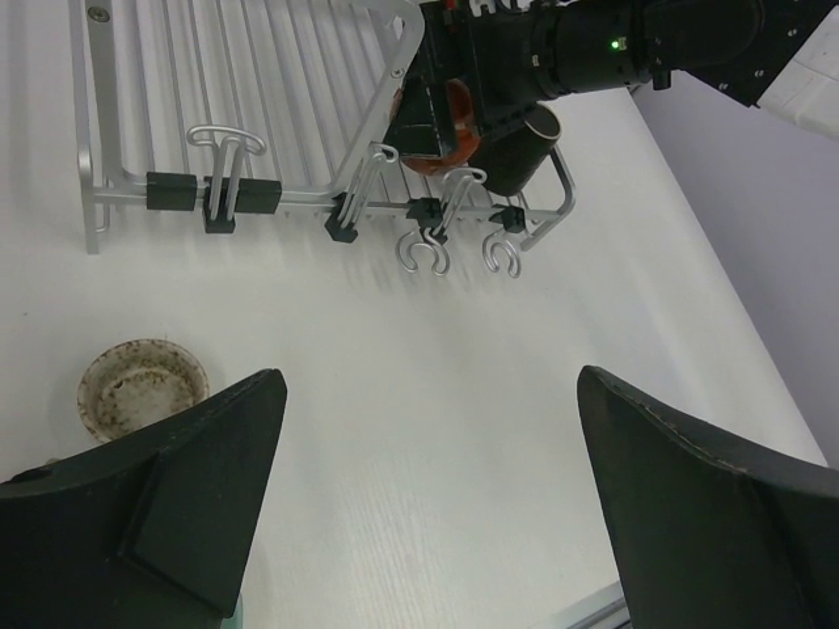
With y growing downward, would a filter keeping objects whose y is smaller than the y of the dark cup keep the speckled beige mug? Answer in JSON. -> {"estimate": "no"}
Tracing a straight line with your finger from the dark cup toward the speckled beige mug, do you move right or left? Answer in JSON. -> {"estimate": "left"}
A lid slides in horizontally and hides the dark cup only after hiding the speckled beige mug. From which side of the image does it enter: left or right? Answer in JSON. -> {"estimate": "left"}
Viewing this photo on a small screen that starts at the top and scrolls down, which of the speckled beige mug or the dark cup comes into view last? Answer in JSON. -> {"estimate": "the speckled beige mug"}
